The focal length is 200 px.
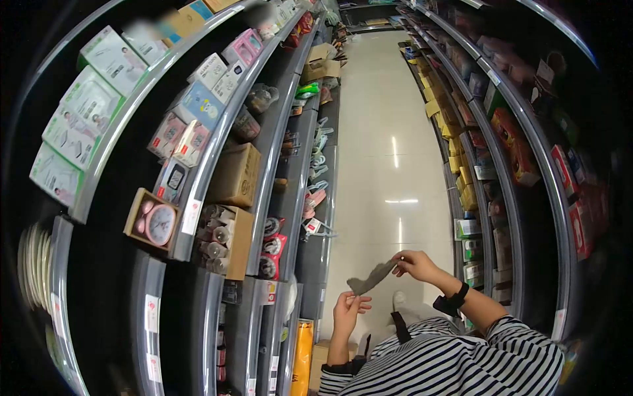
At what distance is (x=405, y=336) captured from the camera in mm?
385

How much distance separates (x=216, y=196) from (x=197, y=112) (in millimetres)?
354

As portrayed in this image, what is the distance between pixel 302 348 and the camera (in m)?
1.063

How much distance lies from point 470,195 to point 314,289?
3.961 ft

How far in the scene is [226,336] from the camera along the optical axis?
2.133 feet

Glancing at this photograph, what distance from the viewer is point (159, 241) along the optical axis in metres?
0.399

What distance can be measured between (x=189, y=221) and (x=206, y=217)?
1.014 feet

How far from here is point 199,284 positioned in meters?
0.507

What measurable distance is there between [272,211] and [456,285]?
0.964m

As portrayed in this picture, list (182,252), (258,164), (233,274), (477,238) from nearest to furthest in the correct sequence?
(182,252) < (233,274) < (258,164) < (477,238)

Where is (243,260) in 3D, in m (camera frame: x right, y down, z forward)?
(-0.256, 0.225, 0.674)

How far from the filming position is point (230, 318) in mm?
683

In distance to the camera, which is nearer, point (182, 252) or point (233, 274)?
point (182, 252)

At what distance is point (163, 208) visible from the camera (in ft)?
1.350

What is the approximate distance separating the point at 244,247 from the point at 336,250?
3.018 ft

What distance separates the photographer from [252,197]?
780mm

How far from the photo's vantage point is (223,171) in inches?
32.19

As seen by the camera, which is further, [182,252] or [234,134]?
[234,134]

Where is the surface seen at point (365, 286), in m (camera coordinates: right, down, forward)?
(0.127, 0.224, 0.467)

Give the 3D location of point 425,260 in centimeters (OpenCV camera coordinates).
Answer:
(25.4, 14.4, 40.3)

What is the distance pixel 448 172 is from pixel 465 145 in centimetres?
34.6

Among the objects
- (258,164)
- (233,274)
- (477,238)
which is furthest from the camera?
(477,238)

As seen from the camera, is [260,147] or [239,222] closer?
[239,222]
